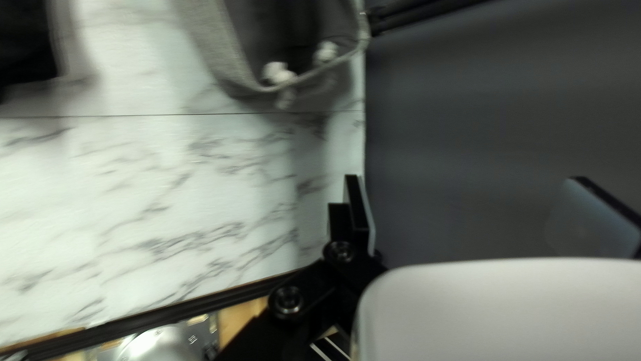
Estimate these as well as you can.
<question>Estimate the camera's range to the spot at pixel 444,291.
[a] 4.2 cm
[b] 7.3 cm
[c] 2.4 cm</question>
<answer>b</answer>
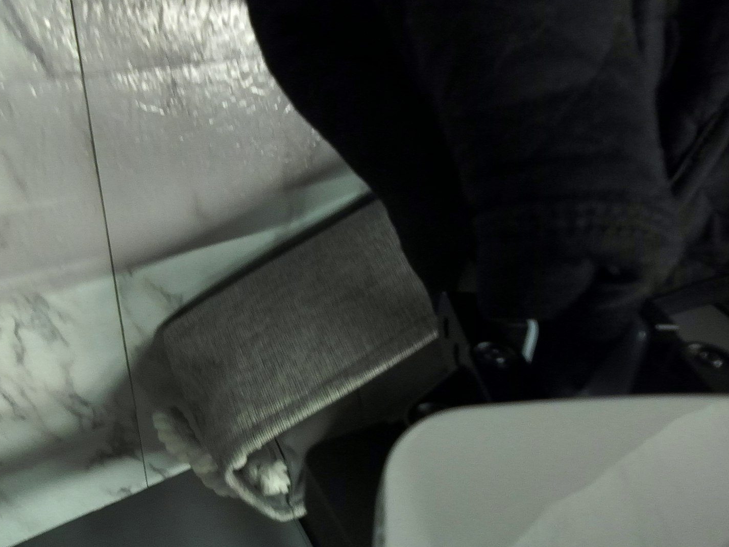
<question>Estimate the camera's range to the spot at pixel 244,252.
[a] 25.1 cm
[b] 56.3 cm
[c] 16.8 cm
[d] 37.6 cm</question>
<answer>d</answer>
